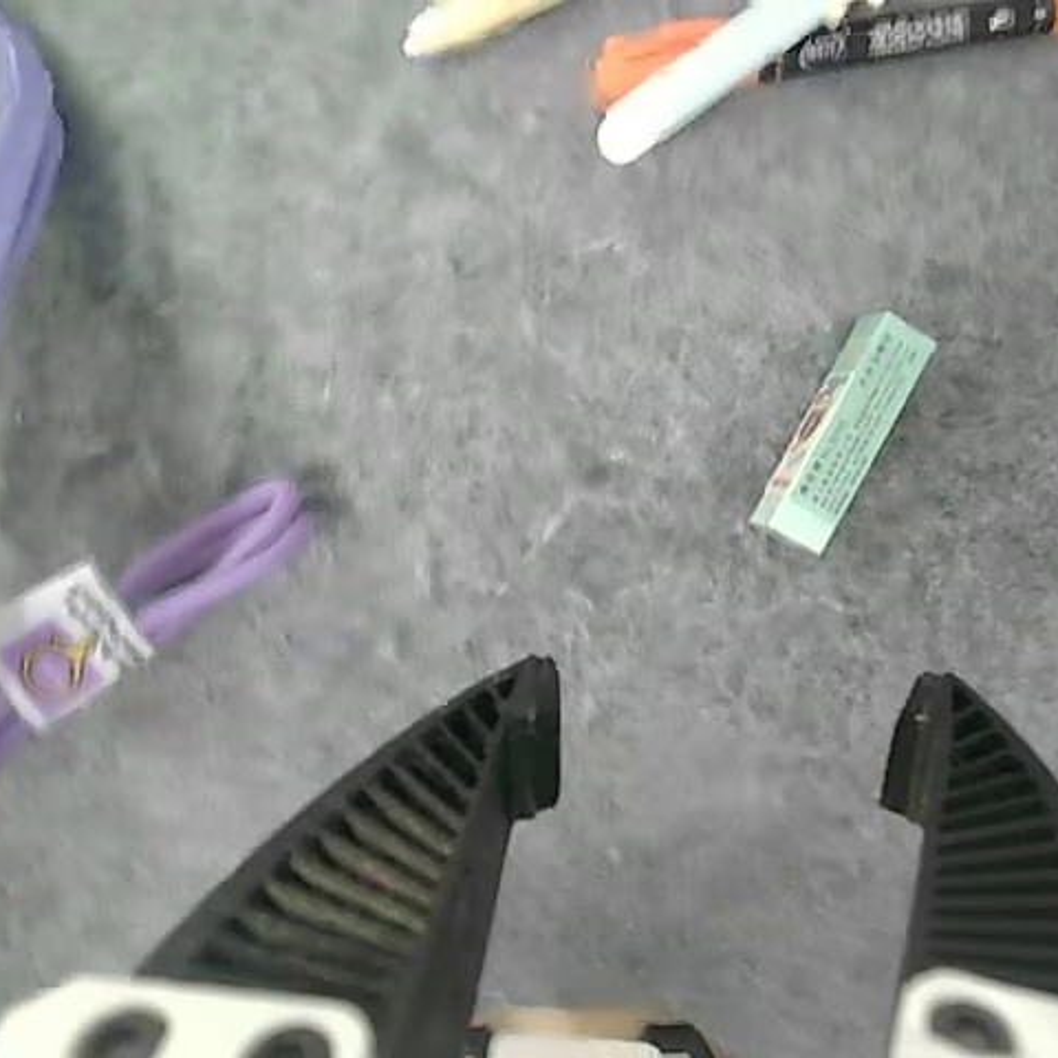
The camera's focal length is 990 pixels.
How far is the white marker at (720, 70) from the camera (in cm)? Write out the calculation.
Physical span ≈ 1.2 cm
Endpoints: (702, 42), (732, 88)
Span in the image = √((732 − 702)² + (88 − 42)²) = 55 px
Depth = focal length × physical span / span in the image = 990 × 1.2 / 55 = 21.6 cm
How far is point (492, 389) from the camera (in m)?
0.255
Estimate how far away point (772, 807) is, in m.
0.259
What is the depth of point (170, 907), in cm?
25.8
